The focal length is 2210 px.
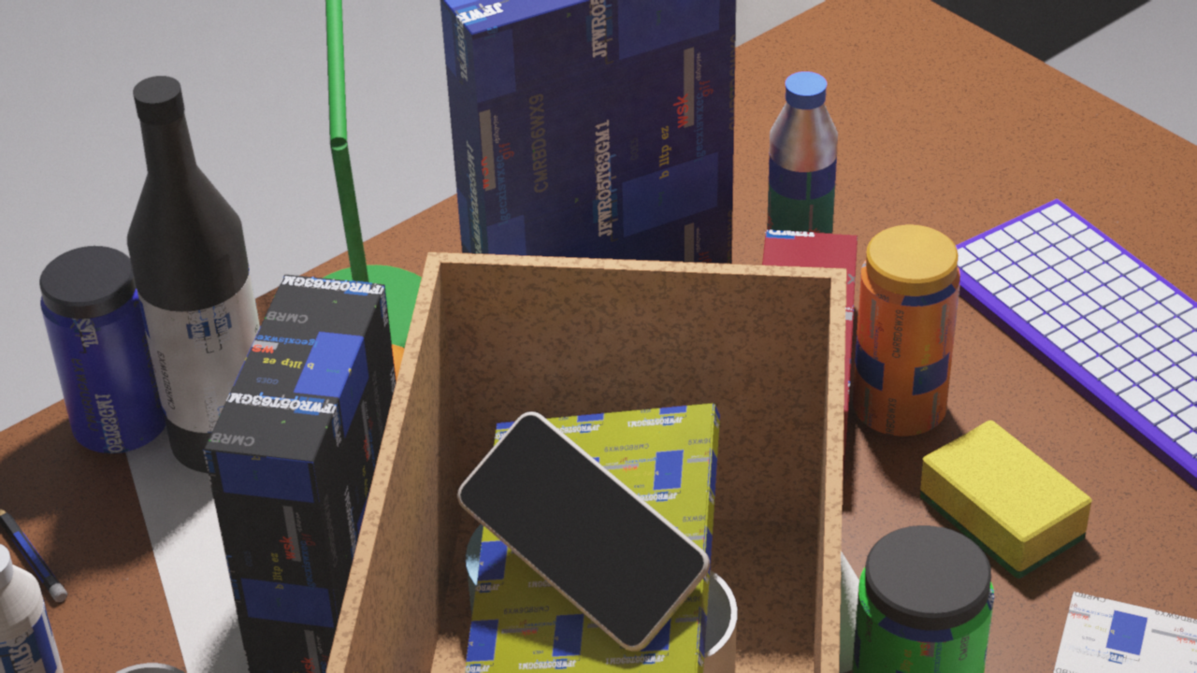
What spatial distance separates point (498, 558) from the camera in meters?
1.321

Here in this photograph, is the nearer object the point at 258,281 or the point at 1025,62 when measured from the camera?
the point at 1025,62

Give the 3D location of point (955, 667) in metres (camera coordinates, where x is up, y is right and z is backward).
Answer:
(-0.195, 0.210, -1.303)

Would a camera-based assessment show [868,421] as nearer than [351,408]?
No

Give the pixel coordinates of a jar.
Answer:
[923,604]

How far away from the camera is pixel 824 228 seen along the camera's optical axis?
1.689 meters

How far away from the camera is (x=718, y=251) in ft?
5.562

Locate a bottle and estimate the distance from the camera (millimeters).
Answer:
(802,160), 1639 millimeters

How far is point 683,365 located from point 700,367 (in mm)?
11

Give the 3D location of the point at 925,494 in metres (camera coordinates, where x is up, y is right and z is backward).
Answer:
(-0.108, 0.223, -1.510)

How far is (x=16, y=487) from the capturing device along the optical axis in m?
1.548

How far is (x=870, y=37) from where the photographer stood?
1940 millimetres

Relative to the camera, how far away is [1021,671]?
139.9cm

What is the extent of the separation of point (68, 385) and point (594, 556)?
0.457m

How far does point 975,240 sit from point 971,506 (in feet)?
0.996

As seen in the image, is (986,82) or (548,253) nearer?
(548,253)

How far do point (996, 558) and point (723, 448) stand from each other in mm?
196

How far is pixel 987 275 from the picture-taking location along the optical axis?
1.668m

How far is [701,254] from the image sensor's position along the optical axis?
1689mm
